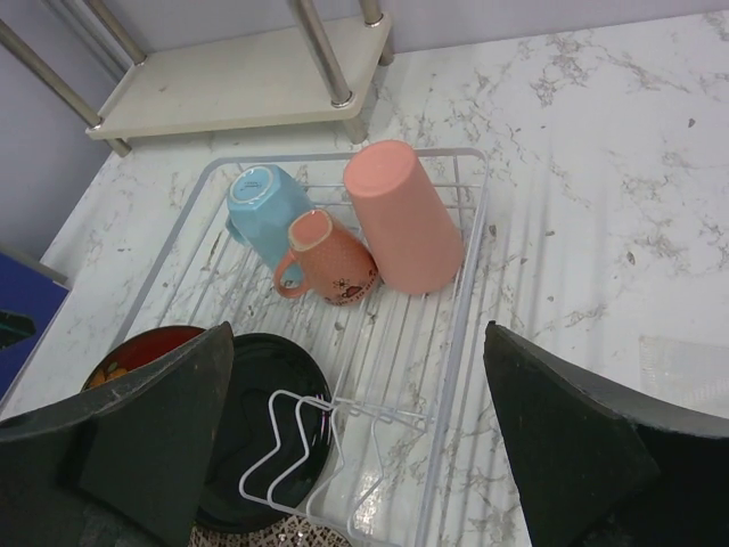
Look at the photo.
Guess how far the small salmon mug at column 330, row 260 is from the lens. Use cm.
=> 39.1 centimetres.
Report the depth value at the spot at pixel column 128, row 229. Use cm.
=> 67.1 centimetres.
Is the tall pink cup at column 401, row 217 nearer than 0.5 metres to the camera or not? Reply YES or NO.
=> YES.
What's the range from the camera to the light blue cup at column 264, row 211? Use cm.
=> 40.8 centimetres.
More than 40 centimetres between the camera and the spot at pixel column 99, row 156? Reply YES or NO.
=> YES.
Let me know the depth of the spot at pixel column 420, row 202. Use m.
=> 0.349 metres.
